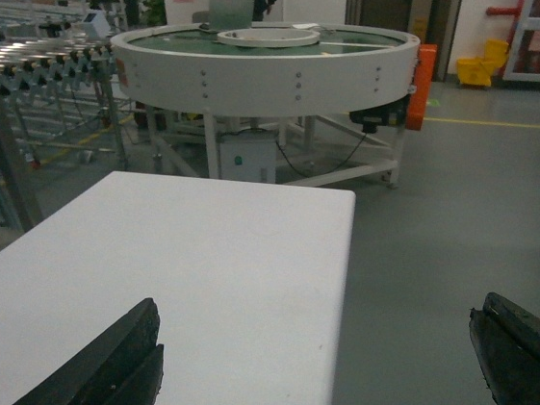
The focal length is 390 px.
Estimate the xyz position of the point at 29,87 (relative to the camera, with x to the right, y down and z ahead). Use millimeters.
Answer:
(-1068, -514, 1786)

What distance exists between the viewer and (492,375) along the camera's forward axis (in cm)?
9.4

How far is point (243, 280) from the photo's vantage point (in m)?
0.50

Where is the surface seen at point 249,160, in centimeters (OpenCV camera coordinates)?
(-9.1, -19.1, 177.8)

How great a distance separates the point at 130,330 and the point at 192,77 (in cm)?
163.3

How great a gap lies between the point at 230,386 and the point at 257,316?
0.09 metres

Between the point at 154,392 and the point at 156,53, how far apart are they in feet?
5.67

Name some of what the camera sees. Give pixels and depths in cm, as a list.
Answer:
- roller track (38, 71): 182.8 cm
- white table (192, 274): 51.3 cm

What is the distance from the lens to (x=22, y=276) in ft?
1.71

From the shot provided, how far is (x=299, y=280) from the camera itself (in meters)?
0.49

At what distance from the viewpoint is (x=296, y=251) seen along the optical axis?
54.9 centimetres

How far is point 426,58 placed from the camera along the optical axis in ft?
6.52

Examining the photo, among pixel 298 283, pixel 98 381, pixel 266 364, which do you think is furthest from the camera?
pixel 298 283

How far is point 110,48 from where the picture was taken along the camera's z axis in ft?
7.72

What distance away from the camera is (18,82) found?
1732 mm

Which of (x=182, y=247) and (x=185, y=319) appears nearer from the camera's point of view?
(x=185, y=319)

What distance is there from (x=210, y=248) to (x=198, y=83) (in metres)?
1.19

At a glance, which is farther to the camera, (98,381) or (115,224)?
(115,224)
